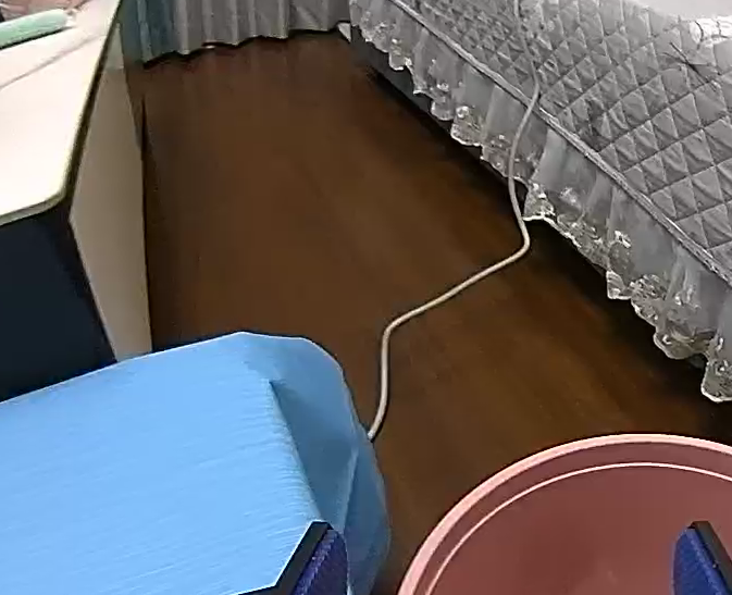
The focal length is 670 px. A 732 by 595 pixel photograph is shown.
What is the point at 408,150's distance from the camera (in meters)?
1.302

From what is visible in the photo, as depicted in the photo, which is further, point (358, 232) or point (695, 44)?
point (358, 232)

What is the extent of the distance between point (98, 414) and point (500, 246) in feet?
2.546

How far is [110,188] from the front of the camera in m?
0.487

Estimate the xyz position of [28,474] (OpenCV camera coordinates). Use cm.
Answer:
(-16.5, 7.7, 28.3)

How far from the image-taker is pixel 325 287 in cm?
94.0

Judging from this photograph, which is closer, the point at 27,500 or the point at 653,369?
the point at 27,500

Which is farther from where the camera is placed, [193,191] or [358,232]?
[193,191]

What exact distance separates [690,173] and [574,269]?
358 mm

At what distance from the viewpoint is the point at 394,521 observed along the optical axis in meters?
0.618

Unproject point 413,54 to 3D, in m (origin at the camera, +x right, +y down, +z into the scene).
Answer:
(0.076, -0.469, 1.239)

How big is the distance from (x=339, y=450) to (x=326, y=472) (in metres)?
0.024

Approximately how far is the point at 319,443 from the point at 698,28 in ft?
1.652

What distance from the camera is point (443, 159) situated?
4.130 feet

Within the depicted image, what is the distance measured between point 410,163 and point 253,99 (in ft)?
1.860

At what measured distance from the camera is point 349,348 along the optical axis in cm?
83.0

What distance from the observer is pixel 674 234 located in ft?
2.059

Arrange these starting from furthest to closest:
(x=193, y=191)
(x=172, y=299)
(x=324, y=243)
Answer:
(x=193, y=191)
(x=324, y=243)
(x=172, y=299)

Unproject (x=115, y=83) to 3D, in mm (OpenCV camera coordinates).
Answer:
(-268, -222, 641)

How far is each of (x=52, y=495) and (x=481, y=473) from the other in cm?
47.4

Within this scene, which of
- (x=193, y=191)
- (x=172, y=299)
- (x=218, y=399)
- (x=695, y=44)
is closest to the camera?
(x=218, y=399)

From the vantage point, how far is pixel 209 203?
1174 millimetres

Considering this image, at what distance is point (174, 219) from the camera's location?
1.138 metres
